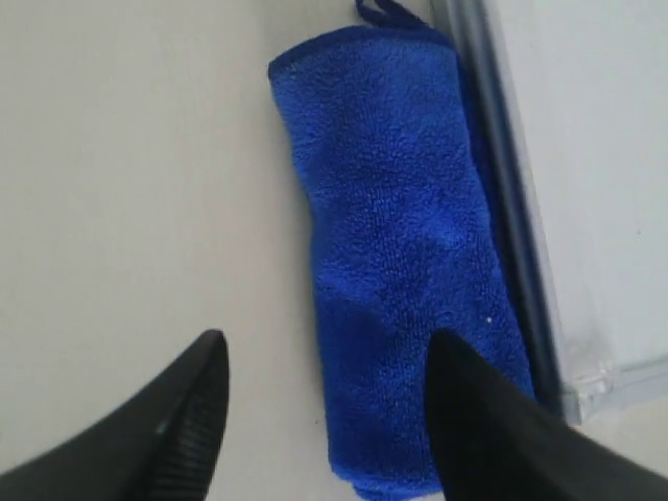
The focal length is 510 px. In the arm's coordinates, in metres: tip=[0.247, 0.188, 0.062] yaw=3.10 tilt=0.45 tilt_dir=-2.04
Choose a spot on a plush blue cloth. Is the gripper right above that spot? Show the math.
Plush blue cloth: pixel (404, 261)
Going straight down, the gripper lands at: (288, 324)
Offset right in the picture ~ 0.029 m
Offset up in the picture ~ 0.024 m
Picture right, in the arm's axes = (cos(yaw), sin(yaw)) = (cos(3.10), sin(3.10)) = (-0.999, 0.042)
Picture up, in the arm's axes = (-sin(yaw), cos(yaw)) = (-0.042, -0.999)
Move = offset right * picture right + offset up * picture up = 0.029 * (-0.999, 0.042) + 0.024 * (-0.042, -0.999) = (-0.030, -0.023) m
New position = tip + move = (0.247, 0.188) + (-0.030, -0.023) = (0.217, 0.165) m
Length of the move = sqrt((-0.030)**2 + (-0.023)**2) = 0.038 m
Lined up (within 0.02 m)? 0.038 >= 0.02, so no
